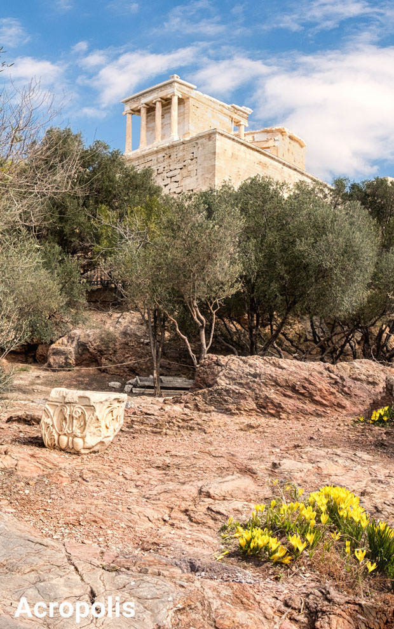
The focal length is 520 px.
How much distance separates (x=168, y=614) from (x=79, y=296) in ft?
49.7

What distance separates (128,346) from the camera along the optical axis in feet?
52.6

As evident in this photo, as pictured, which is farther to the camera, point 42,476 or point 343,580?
point 42,476

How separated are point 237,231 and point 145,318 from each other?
3432 mm

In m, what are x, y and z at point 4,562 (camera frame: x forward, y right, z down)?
(3.15, -1.16, 1.50)

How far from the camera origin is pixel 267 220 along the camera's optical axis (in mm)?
15383

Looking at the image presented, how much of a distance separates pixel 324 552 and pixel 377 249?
1501cm

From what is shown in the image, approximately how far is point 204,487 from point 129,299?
842cm

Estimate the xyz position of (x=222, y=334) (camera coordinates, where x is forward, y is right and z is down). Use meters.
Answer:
(17.11, 0.84, 0.64)

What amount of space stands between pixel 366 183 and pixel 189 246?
1296cm

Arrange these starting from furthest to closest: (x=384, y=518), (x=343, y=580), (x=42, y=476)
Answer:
(x=42, y=476), (x=384, y=518), (x=343, y=580)

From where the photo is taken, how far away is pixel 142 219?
16672mm

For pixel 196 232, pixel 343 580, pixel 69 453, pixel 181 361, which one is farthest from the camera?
pixel 181 361

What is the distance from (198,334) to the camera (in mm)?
15617

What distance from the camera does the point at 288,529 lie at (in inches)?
145

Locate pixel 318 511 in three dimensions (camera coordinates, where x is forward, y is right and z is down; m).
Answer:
(4.02, 0.93, 1.52)

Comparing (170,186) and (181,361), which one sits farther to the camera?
(170,186)

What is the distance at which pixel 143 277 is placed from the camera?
12.5 metres

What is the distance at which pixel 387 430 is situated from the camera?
6.99 m

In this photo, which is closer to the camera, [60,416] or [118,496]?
[118,496]

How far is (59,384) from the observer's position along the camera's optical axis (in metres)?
13.7

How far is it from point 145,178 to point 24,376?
11.9m

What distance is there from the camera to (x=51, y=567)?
3131 mm
